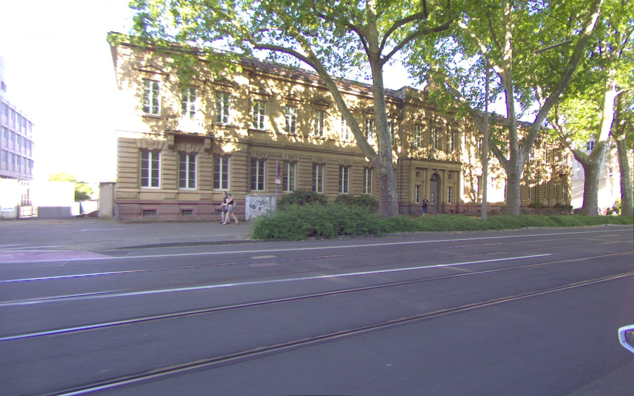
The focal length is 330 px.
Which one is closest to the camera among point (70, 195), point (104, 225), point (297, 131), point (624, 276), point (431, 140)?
point (624, 276)

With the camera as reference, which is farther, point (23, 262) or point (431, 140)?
point (431, 140)

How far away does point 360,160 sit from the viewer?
27990 mm

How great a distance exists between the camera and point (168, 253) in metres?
8.30

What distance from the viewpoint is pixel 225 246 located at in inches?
389

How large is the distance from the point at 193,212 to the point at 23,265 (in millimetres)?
14516

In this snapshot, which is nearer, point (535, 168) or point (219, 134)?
point (219, 134)

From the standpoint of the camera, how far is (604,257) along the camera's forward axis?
8925mm

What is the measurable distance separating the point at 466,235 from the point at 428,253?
18.8 feet

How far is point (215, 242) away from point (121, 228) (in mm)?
5979

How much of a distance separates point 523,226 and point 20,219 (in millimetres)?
27489

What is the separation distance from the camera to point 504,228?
722 inches

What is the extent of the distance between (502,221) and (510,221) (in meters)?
0.52

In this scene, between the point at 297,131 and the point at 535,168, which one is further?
the point at 535,168

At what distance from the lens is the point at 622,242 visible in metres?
12.3

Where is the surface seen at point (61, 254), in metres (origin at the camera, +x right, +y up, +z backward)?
(-6.46, -1.31, -8.13)

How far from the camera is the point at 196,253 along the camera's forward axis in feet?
27.4

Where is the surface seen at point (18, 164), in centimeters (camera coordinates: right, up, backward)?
(-7103, 824, -7679)

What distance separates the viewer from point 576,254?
30.5 ft

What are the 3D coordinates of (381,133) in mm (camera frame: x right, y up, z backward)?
(2953, 3076, -15447)

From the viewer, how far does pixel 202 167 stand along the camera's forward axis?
2129 centimetres

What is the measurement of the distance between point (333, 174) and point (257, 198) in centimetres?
910

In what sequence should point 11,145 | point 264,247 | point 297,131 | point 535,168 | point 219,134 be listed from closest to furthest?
point 264,247 → point 219,134 → point 297,131 → point 535,168 → point 11,145
